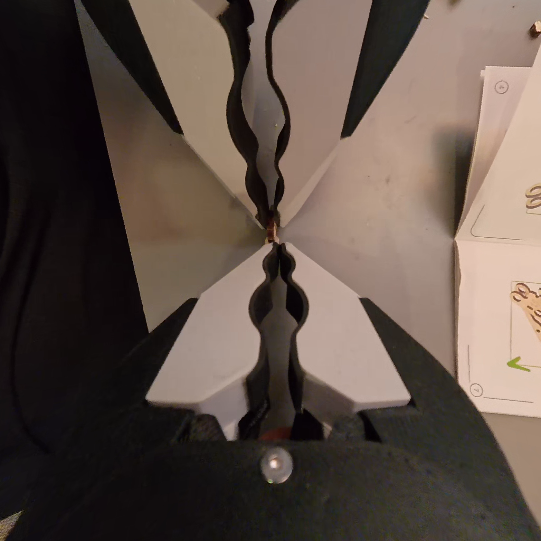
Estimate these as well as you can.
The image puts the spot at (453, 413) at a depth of 60 millimetres.
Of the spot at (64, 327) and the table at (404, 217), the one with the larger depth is the spot at (64, 327).
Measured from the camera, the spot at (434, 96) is 168 millimetres away.
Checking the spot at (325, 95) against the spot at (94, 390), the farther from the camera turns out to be the spot at (94, 390).
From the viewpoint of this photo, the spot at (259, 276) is 105 millimetres away.
